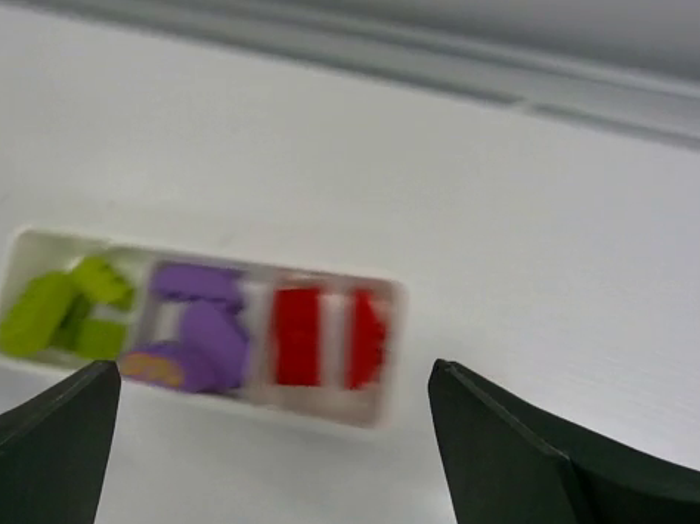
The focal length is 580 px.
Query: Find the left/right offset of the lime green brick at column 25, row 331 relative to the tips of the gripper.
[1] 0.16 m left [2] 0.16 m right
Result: [1] 0.16 m left
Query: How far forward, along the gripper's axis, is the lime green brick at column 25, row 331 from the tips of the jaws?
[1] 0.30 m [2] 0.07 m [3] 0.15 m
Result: [3] 0.15 m
